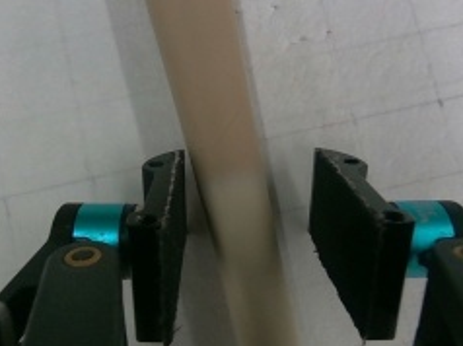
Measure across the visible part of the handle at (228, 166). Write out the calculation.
Actual span ~ 1.6 cm
Endpoints: (194, 175), (266, 157)
Span in the image = sqrt((266 - 194)**2 + (175 - 157)**2) = 74 px
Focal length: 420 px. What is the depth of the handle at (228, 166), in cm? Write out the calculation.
Distance = focal length * actual span / span in the image = 420 * 1.6 / 74 = 9.1 cm
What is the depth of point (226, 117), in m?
0.089
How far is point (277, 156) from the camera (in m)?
0.109
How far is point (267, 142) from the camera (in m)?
0.110
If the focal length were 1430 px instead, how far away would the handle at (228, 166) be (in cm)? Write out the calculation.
Distance = focal length * actual span / span in the image = 1430 * 1.6 / 74 = 30.9 cm
